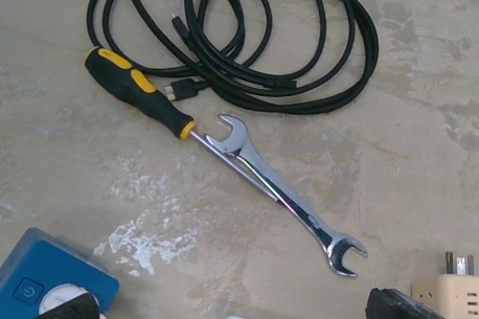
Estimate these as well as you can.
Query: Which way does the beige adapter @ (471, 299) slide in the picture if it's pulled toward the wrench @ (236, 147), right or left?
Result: Left
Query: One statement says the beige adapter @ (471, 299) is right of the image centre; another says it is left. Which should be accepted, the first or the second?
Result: The first
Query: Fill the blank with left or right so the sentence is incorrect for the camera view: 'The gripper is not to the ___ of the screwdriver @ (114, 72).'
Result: Right
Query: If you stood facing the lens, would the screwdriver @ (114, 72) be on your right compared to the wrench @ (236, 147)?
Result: Yes
